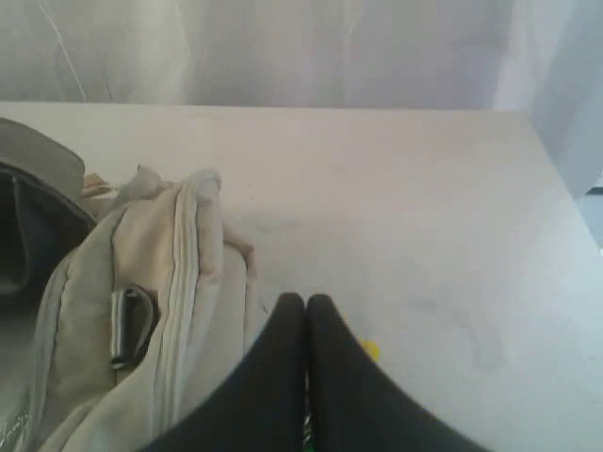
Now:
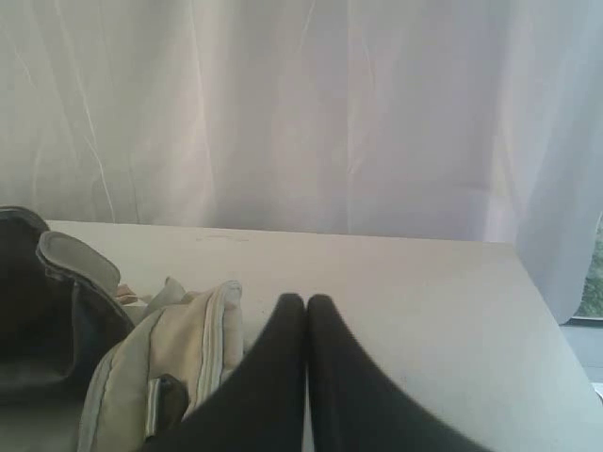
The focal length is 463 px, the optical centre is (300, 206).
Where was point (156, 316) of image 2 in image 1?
[118, 216]
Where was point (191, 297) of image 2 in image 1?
[161, 190]
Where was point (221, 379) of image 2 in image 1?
[197, 288]
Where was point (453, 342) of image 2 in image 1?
[459, 222]
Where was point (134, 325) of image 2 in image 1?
[96, 224]
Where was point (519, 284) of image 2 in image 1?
[534, 156]
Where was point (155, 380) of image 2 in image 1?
[119, 293]
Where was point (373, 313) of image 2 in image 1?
[373, 194]
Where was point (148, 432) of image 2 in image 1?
[113, 354]
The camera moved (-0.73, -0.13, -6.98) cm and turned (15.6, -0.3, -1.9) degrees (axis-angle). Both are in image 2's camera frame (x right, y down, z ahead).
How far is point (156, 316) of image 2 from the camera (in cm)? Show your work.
Match in image 1: (118, 216)
Lens distortion: small
Without the rotation = (118, 216) rotated by (-15.6, 0.3, 1.9) degrees = (111, 340)
Shift in x = 111 - 156 = -45 px
Pixels from centre = 111 - 300 = -189 px
Depth = (focal length * move right - pixels from centre * move ahead) / shift = (463 * (-0.73) - (-189) * (-6.98)) / (-45) = (-337.99 - 1319.22) / (-45) = -1657.21 / (-45) = 36.8 cm
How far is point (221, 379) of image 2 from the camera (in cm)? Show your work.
Match in image 1: (197, 288)
Lens distortion: small
Without the rotation = (197, 288) rotated by (-15.6, 0.3, 1.9) degrees = (185, 424)
Shift in y = 424 - 379 = 45 px
Pixels from centre = 424 - 206 = 218 px
Depth = (focal length * move down - pixels from centre * move ahead) / shift = (463 * (-0.13) - 218 * (-6.98)) / 45 = (-60.19 - (-1521.64)) / 45 = 1461.45 / 45 = 32.5 cm
